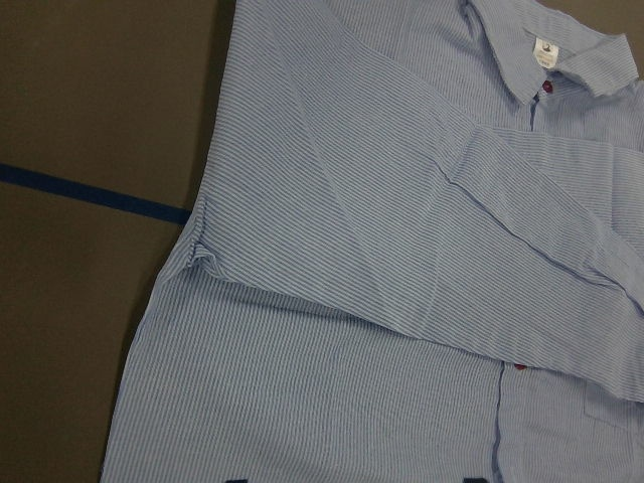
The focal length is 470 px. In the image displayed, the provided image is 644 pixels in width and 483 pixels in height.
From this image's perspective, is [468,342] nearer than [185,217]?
No

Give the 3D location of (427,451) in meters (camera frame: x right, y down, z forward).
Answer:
(0.073, 0.145, 0.326)

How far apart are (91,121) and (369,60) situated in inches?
7.96

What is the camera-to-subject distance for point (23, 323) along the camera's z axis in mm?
256

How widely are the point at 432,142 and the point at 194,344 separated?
0.746 ft

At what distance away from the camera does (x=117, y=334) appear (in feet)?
0.89

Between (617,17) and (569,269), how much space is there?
0.28m

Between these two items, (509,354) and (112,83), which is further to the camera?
(509,354)

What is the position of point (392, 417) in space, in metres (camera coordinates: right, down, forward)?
(0.048, 0.119, 0.322)

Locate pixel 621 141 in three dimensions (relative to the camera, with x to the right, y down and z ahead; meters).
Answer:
(0.283, -0.097, 0.442)

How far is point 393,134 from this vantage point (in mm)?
353

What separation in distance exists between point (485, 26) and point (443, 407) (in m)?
0.31

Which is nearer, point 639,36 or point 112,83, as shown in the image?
point 112,83

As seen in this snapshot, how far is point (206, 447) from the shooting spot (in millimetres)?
278

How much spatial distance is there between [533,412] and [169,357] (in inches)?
10.83

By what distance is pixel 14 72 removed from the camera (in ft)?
0.89

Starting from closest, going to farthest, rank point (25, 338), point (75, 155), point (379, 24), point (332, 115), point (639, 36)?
1. point (25, 338)
2. point (75, 155)
3. point (332, 115)
4. point (379, 24)
5. point (639, 36)

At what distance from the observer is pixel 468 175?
1.214 ft

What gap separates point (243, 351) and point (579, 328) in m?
0.28

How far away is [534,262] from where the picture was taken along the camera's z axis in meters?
0.38

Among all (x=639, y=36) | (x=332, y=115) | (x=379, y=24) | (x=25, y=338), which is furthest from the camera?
(x=639, y=36)

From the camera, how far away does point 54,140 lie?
0.27m

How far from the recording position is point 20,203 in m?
0.26
